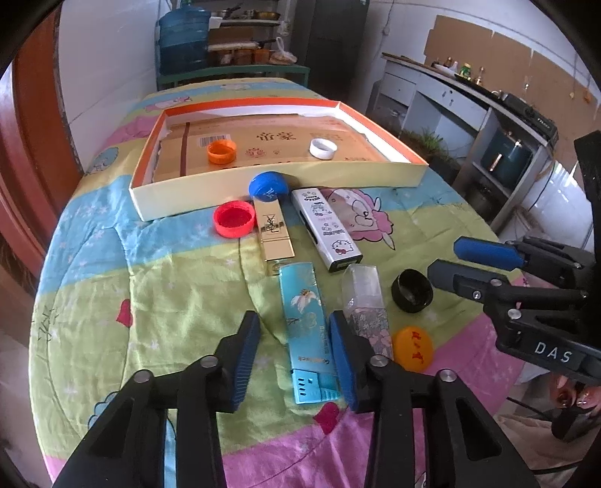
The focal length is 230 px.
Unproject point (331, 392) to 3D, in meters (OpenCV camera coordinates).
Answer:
(0.017, 0.065, 0.096)

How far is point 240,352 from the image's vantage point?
3.32 inches

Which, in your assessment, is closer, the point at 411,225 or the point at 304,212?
the point at 304,212

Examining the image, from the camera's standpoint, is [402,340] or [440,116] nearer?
[402,340]

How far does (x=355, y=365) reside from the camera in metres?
0.077

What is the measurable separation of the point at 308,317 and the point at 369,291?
0.126 ft

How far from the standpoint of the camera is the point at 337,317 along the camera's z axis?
11.1 centimetres

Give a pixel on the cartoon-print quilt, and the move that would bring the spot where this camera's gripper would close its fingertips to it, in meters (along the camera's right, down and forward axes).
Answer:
(162, 277), offset (-0.086, -0.021, 0.001)

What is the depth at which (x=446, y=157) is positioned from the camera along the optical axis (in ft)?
3.541

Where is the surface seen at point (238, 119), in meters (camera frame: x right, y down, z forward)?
(-0.088, -0.210, 0.302)

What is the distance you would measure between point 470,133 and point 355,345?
5.385 feet

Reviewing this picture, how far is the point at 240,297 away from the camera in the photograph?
0.134 meters

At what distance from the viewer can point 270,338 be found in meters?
0.121

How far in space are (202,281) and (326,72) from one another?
247.3 cm

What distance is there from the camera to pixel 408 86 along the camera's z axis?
1041mm

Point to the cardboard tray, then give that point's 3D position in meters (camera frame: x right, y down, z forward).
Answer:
(206, 193), at (-0.068, -0.049, 0.163)

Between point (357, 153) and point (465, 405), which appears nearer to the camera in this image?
point (465, 405)

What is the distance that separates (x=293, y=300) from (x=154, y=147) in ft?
0.756

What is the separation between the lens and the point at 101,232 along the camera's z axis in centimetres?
14.6
